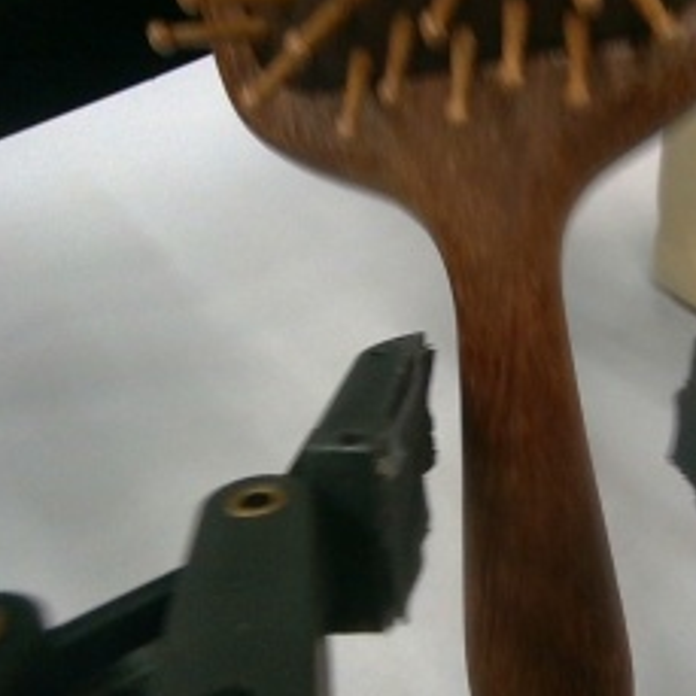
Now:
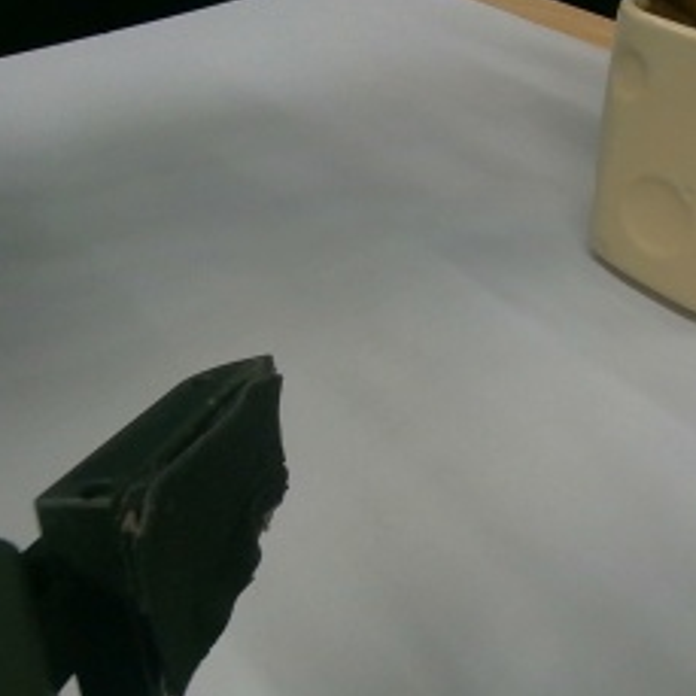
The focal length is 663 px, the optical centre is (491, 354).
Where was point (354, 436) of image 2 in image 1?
hidden
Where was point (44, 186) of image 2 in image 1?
[105, 251]
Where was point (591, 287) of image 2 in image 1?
[660, 323]
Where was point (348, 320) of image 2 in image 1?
hidden
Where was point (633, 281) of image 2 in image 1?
out of view
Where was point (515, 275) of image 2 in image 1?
[577, 314]
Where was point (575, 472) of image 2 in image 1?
[656, 543]
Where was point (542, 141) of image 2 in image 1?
hidden
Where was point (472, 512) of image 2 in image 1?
hidden
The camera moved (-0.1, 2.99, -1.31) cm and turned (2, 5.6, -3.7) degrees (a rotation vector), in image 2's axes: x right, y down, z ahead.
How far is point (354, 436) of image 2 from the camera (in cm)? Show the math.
Match in image 1: hidden, so can't triangulate
Depth ≈ 23.2 cm
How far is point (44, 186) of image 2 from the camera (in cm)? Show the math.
Match in image 1: (105, 251)
Lens distortion: small
Corrected for the turn = (105, 251) rotated by (-2, -5.6, 3.7) degrees = (23, 240)
Parallax in y = 240 − 186 = 54 px
Pixels from centre = 240 − 354 = -114 px
Depth = (focal length × move down − pixels from centre × move ahead) ÷ parallax = (663 × 2.99 − (-114) × (-1.31)) ÷ 54 = (1982.37 − 149.34) ÷ 54 = 1833.03 ÷ 54 = 33.9 cm
